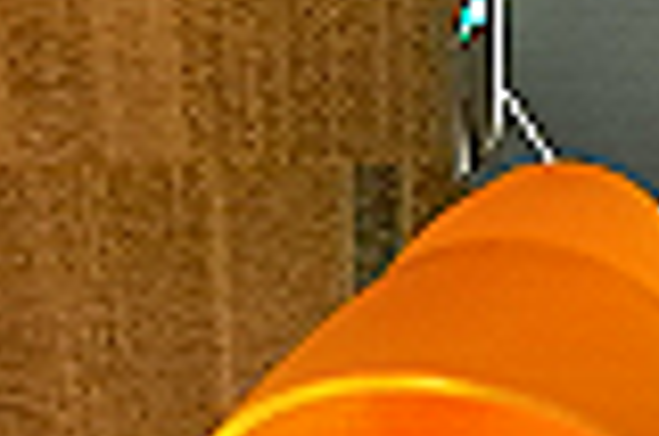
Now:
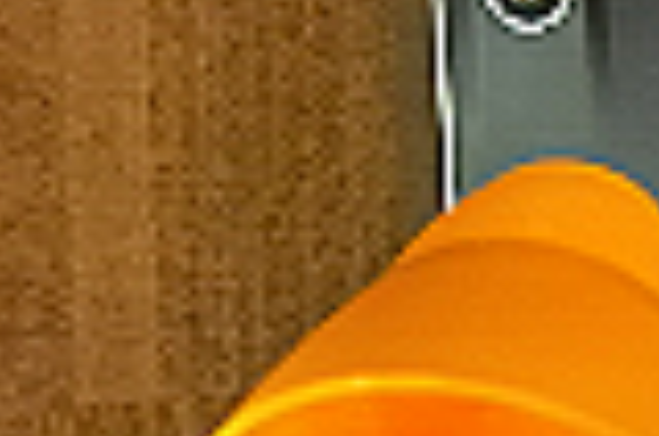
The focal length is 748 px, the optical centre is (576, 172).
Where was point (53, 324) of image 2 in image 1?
[77, 77]
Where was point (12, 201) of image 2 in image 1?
out of view
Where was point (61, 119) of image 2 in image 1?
out of view
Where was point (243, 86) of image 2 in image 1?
out of view
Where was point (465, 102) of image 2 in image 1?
out of view
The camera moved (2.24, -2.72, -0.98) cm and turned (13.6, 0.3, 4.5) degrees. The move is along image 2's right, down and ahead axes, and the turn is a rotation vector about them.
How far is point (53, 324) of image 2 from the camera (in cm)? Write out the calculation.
Match in image 1: (77, 77)
Lens distortion: small
With the camera's turn undone = (77, 77) rotated by (-13.6, -0.3, -4.5) degrees = (70, 295)
Parallax in y = 295 − 324 = -29 px
Pixels from centre = 295 − 172 = 123 px
Depth = (focal length × move down − pixels from centre × move ahead) / parallax = (748 × (-2.72) − 123 × (-0.98)) / (-29) = (-2034.56 − (-120.54)) / (-29) = -1914.02 / (-29) = 66.0 cm
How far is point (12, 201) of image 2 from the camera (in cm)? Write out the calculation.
Match in image 1: out of view, so can't triangulate
Depth by eye ≈ 64.3 cm
